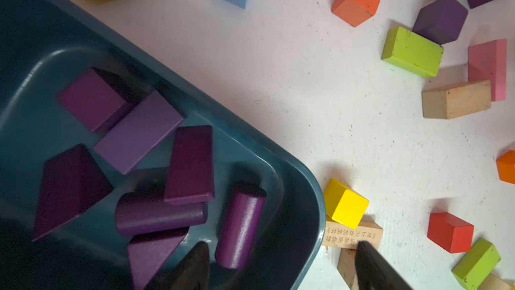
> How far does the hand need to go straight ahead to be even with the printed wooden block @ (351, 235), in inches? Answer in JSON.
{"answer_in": 3.5}
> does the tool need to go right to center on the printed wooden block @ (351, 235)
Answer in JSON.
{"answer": true}
